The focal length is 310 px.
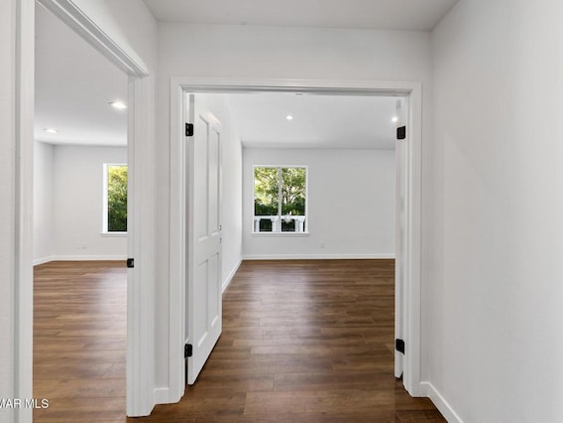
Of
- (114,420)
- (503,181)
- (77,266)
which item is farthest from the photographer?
(77,266)

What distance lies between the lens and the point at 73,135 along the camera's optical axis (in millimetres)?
6163

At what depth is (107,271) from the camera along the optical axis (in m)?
6.08

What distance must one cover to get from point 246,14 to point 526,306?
7.07 ft

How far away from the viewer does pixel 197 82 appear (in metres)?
2.05

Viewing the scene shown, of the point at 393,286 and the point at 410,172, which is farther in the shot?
the point at 393,286

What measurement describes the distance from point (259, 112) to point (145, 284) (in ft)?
13.4

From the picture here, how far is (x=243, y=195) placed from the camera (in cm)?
726

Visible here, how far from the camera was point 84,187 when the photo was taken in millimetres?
7169

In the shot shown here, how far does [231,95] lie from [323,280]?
3.33 meters

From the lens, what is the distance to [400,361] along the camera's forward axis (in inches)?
88.1

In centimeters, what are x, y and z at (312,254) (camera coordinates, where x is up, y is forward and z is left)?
(-101, 729, -74)

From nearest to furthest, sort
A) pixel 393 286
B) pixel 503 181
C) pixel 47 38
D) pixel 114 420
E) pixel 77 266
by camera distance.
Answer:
pixel 503 181 < pixel 114 420 < pixel 47 38 < pixel 393 286 < pixel 77 266

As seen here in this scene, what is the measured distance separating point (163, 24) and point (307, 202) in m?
5.51

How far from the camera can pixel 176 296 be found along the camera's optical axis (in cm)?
205

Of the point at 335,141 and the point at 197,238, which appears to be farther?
the point at 335,141

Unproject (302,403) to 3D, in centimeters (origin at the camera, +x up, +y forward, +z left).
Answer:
(-123, 199, -14)

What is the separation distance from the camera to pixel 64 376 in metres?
2.39

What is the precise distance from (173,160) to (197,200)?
38 centimetres

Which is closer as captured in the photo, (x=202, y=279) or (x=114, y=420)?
(x=114, y=420)

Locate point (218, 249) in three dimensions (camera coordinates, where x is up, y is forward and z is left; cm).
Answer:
(-36, 297, 59)

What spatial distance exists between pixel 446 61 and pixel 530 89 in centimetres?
81

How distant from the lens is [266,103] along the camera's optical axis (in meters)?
5.06
